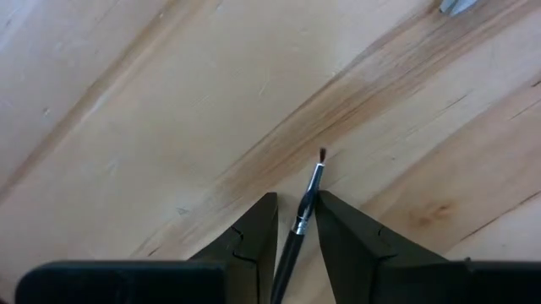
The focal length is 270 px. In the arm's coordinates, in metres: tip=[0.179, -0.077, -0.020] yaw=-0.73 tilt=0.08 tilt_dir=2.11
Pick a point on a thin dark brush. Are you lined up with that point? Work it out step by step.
Thin dark brush: at (303, 215)
Spot straight below the gripper: (298, 202)
Error right in the image ≈ 0.002 m
Error up in the image ≈ -0.002 m
Image right, in the arm's axes = (cos(yaw), sin(yaw)) = (cos(-0.73), sin(-0.73)) = (0.745, -0.667)
Image up, in the arm's axes = (-sin(yaw), cos(yaw)) = (0.667, 0.745)
Move = error right · image right + error up · image up = 0.002 · (0.745, -0.667) + (-0.002) · (0.667, 0.745) = (0.000, -0.003) m
New position = tip + move = (0.179, -0.077) + (0.000, -0.003) = (0.179, -0.080) m
Length of the move = √(0.000² + (-0.003)²) = 0.003 m
Lined up (within 0.02 m)? 0.003 < 0.02, so yes
